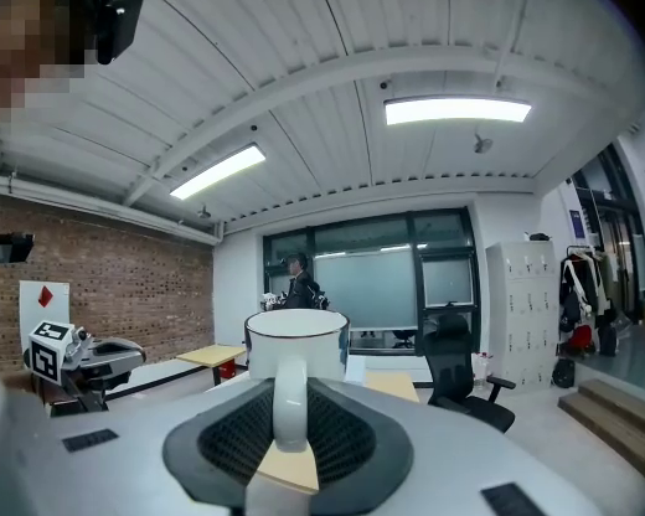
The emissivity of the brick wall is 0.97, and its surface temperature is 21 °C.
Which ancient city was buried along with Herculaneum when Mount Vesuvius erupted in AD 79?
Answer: The city was Pompeii.
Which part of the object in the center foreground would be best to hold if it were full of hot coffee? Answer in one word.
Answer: Handle
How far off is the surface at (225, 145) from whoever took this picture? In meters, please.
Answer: Close to 1.77 m.
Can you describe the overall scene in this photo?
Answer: This is a wide-angle view of a bright indoor workspace with a white ribbed ceiling, rectangular ceiling lights, a brick wall on the left and large windows at the back. A white mug with a dark rim is in the foreground, and a person stands behind it near the windows. A black office chair, pale lockers and hanging clothes are on the right.
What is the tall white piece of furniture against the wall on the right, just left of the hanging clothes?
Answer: It is a set of lockers.
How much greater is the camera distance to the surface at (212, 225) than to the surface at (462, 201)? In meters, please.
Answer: The gap is 0.83 m.
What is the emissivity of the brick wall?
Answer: 0.97
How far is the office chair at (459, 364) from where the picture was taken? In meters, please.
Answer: The camera is 1.23 m from the office chair at (459, 364).
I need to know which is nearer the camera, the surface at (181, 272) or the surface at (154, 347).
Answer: The closer one is the surface at (154, 347).
